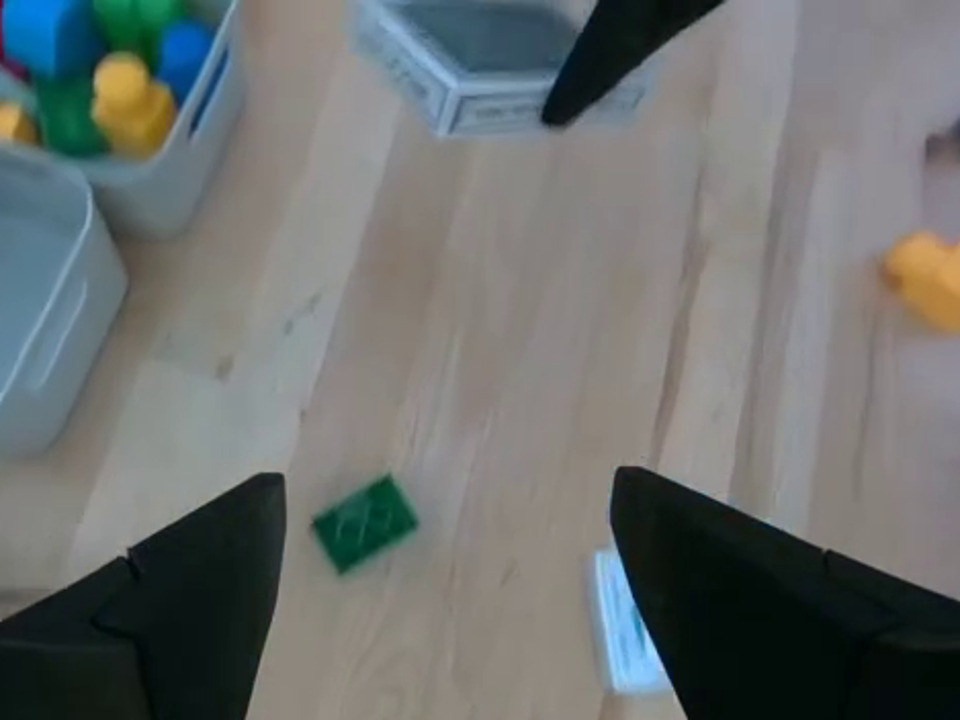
What's the left-right and up-down distance between where the gripper is pointing and the green brick?
You'd go 2.0 cm left and 12.2 cm down.

What forward advance puts the fingertips level with the green brick?
About 18.3 cm.

